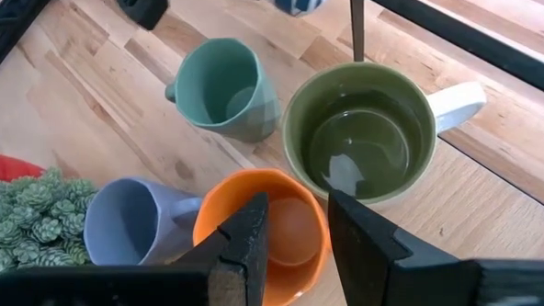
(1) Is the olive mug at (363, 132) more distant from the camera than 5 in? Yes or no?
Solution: yes
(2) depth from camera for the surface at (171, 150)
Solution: 39.2 cm
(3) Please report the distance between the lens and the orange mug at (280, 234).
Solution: 27.5 cm
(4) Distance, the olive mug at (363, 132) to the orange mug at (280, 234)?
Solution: 12.1 cm
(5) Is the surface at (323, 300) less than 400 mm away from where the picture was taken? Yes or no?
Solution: yes
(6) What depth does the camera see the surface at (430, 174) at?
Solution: 25.2 cm
